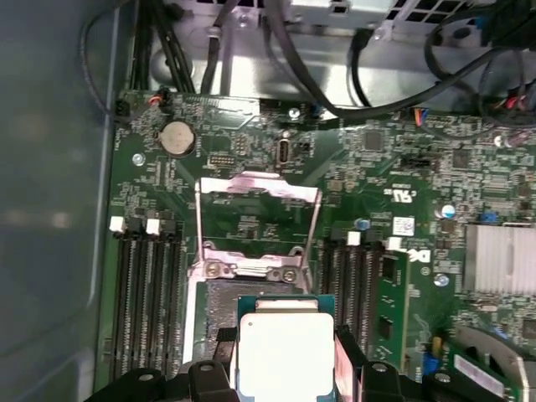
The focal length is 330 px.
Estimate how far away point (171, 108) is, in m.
0.206
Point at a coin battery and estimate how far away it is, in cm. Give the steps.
Position in the image: (177, 138)
Opposite edges: (165, 125), (191, 151)
Apparent size = sqrt((191 - 165)^2 + (151 - 125)^2) = 37 px
Physical size ≈ 2.2 cm
Depth = focal length * physical size / apparent size = 330 * 2.2 / 37 = 19.6 cm
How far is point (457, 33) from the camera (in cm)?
22.9
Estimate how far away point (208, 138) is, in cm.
20.8
